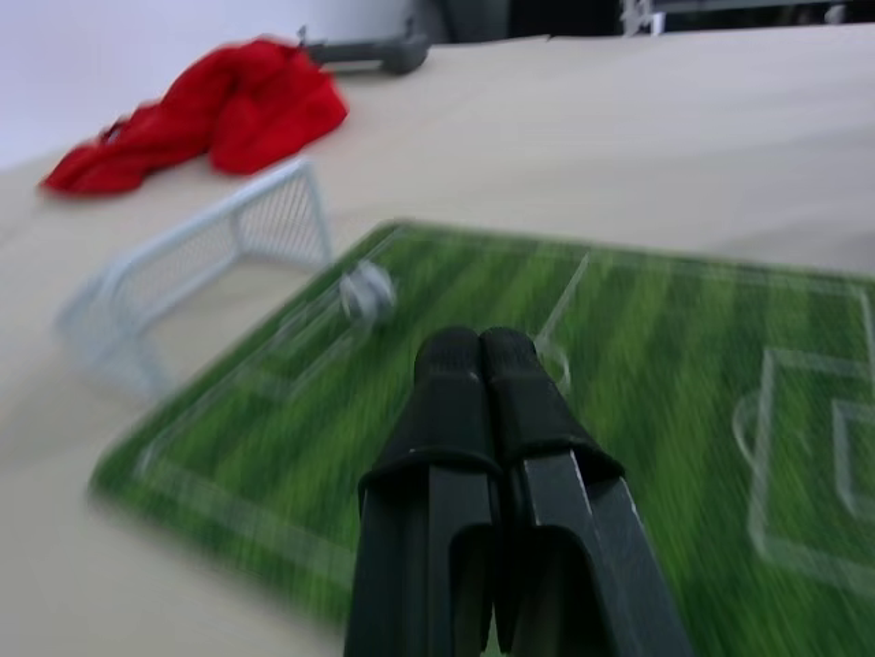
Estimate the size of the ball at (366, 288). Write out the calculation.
True span ≈ 2.8 cm
Edges: (362, 262), (372, 325)
Span in pixels = √((372 - 362)² + (325 - 262)²) = 64 px
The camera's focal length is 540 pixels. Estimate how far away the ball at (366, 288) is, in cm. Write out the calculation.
Depth = focal length × true span / span in pixels = 540 × 2.8 / 64 = 23.6 cm
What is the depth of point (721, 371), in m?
0.18
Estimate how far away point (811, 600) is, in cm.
11.8
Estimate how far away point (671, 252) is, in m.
0.24
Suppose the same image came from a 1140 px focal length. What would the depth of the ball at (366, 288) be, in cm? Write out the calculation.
Depth = focal length × true span / span in pixels = 1140 × 2.8 / 64 = 49.9 cm
